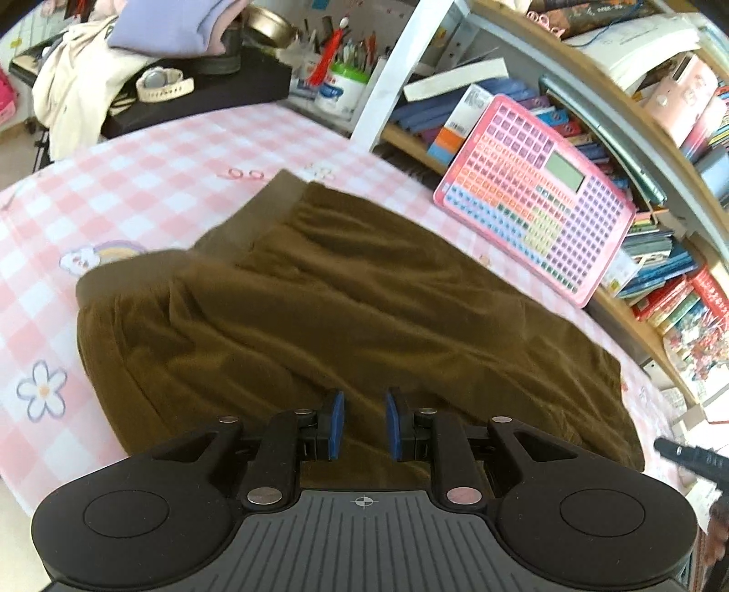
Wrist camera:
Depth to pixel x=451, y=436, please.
The depth is 8.4 cm.

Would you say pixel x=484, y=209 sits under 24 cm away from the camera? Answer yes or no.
No.

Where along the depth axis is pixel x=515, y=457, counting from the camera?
Somewhere near 7.1 cm.

